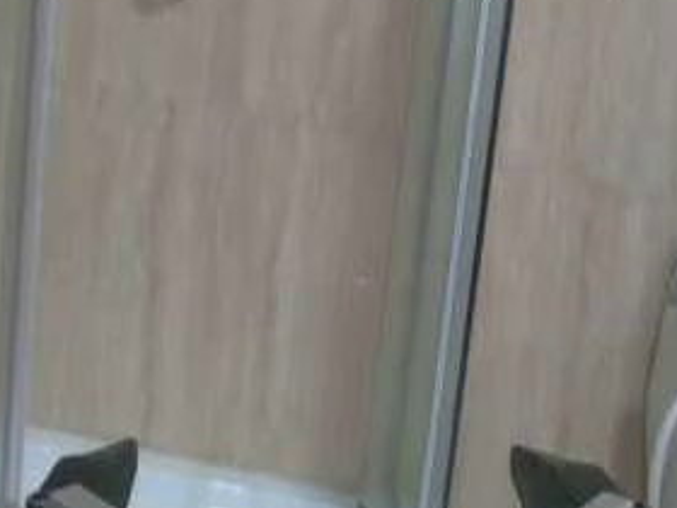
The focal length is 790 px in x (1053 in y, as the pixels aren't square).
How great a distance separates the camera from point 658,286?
1276 millimetres

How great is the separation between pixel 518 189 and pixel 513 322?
158 millimetres

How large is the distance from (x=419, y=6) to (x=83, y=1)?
52.2 centimetres

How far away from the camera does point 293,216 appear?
4.053 feet

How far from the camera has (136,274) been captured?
1.232m

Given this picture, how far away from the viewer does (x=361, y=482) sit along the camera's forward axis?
1.254m

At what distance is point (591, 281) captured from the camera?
127.0cm

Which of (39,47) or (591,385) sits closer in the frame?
(39,47)

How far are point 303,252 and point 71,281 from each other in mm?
369

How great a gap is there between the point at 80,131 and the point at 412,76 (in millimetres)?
521

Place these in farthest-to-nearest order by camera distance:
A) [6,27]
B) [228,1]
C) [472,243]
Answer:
[228,1] > [472,243] > [6,27]

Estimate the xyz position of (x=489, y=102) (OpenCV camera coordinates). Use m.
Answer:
(0.164, -0.125, 0.863)

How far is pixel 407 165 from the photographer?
1224mm

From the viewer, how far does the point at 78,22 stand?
1.191m

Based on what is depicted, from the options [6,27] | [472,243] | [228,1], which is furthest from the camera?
[228,1]

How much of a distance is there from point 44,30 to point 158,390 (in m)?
0.817

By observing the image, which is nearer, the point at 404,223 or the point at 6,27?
the point at 6,27

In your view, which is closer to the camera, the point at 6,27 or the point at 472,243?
the point at 6,27

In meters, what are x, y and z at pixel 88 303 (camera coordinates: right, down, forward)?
(-0.396, 0.057, 1.232)

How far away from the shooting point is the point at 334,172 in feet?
4.044

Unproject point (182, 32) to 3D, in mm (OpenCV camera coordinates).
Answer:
(-242, -260, 1202)

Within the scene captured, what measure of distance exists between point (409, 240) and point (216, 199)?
30.3 centimetres

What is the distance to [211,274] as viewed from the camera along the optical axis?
4.060 feet
